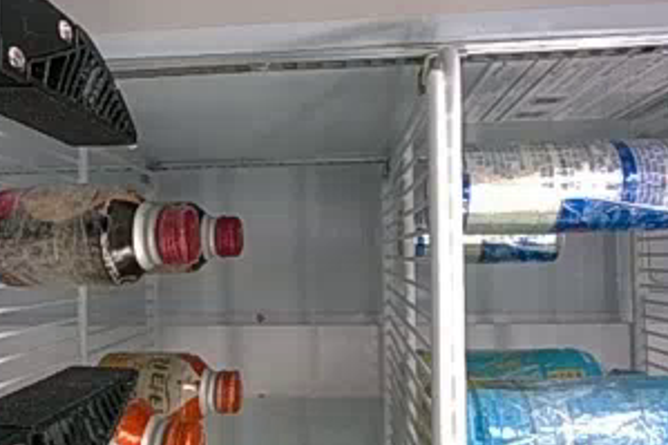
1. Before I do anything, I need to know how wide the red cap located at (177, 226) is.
2.4 cm
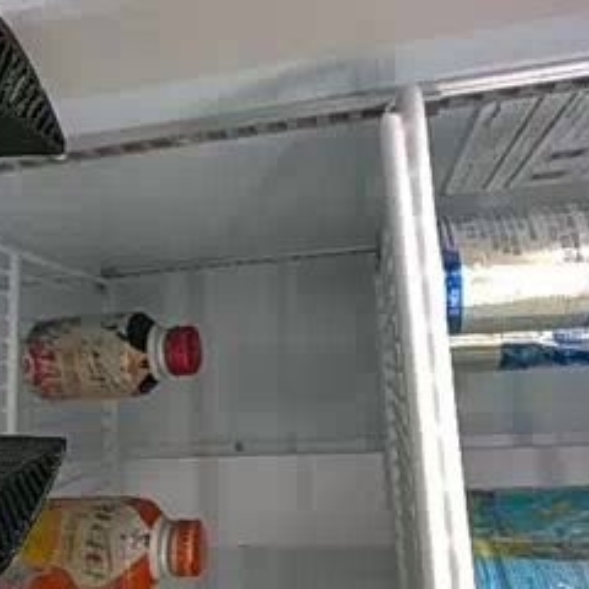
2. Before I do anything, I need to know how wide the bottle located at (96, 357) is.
6.1 cm
